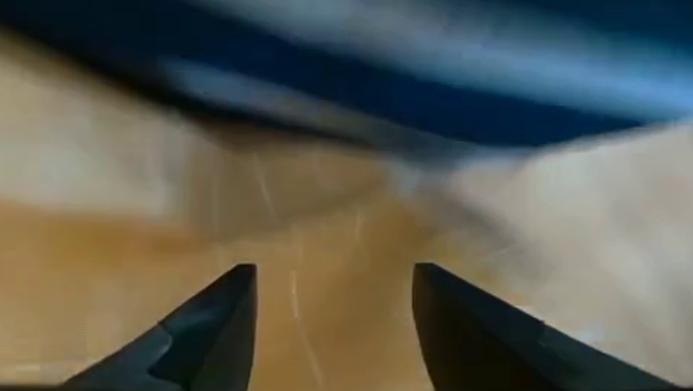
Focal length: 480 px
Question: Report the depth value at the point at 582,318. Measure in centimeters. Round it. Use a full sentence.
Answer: The distance from the camera to the point at 582,318 is 27cm.

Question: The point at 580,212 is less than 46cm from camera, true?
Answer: yes

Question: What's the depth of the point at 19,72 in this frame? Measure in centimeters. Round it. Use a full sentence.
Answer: The camera is separated from the point at 19,72 by 18cm.

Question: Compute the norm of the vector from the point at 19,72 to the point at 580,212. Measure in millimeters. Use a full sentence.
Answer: The Euclidean distance from the point at 19,72 to the point at 580,212 measures 297mm.

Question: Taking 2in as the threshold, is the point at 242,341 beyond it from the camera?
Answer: yes

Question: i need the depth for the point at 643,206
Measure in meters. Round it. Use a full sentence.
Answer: The camera is separated from the point at 643,206 by 0.32m.

